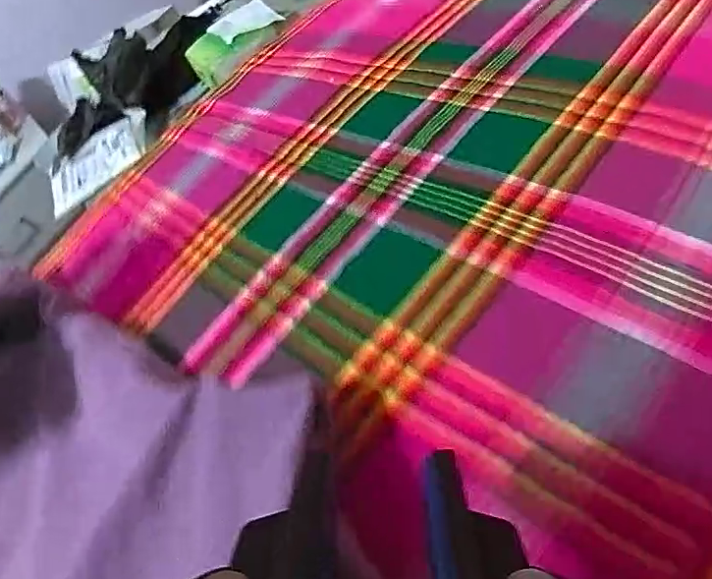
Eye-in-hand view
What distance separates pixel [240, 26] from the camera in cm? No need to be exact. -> approximately 70 centimetres
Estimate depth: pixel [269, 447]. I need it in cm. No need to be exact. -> approximately 18 centimetres
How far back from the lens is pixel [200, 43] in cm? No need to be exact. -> approximately 74 centimetres
